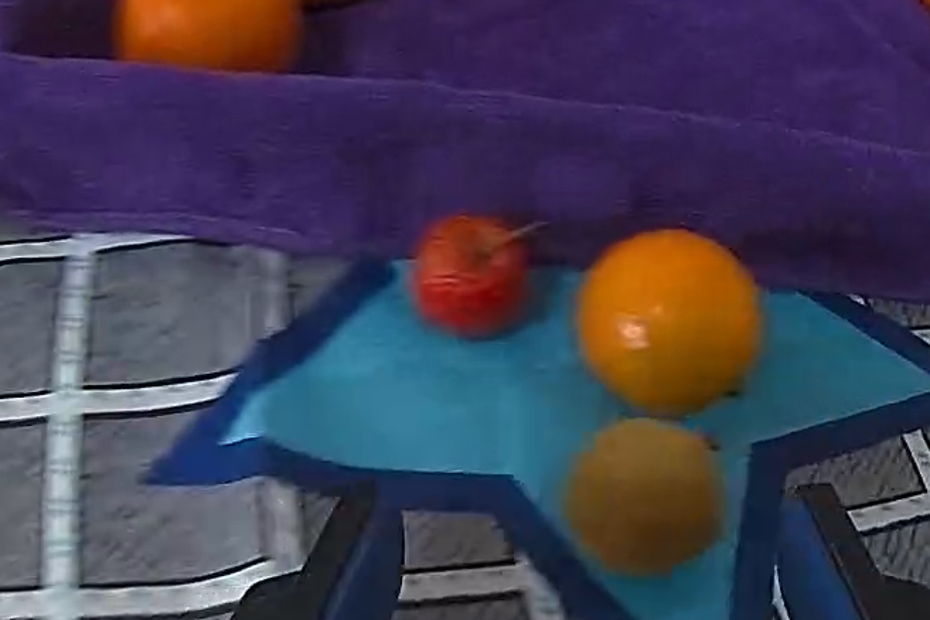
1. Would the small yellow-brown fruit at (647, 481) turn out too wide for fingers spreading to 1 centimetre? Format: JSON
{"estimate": true}
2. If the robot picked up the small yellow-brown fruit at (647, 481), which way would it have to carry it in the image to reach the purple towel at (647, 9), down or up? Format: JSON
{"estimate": "up"}
